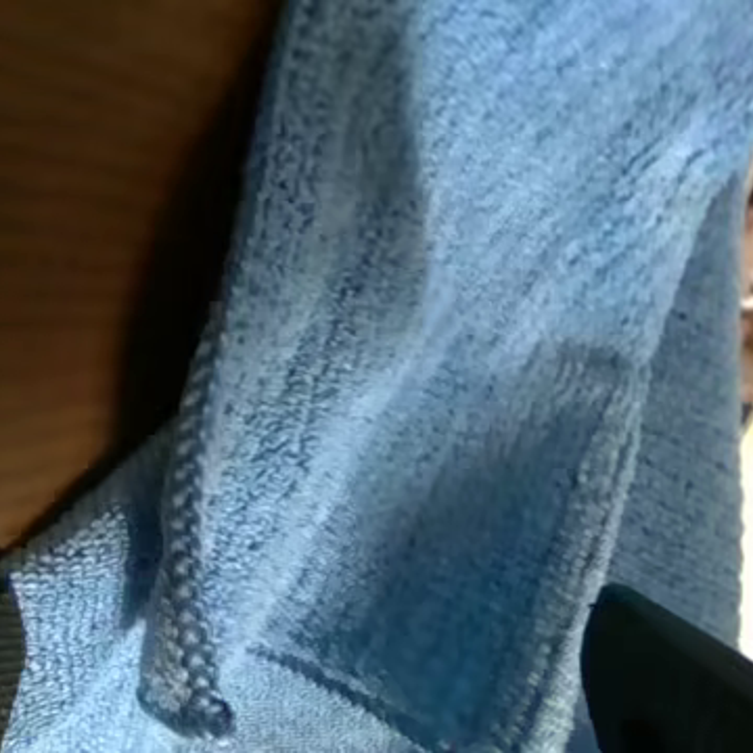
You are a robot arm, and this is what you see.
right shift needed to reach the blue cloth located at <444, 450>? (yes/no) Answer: yes
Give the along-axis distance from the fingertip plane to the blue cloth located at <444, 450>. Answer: That'd be 2.1 in.
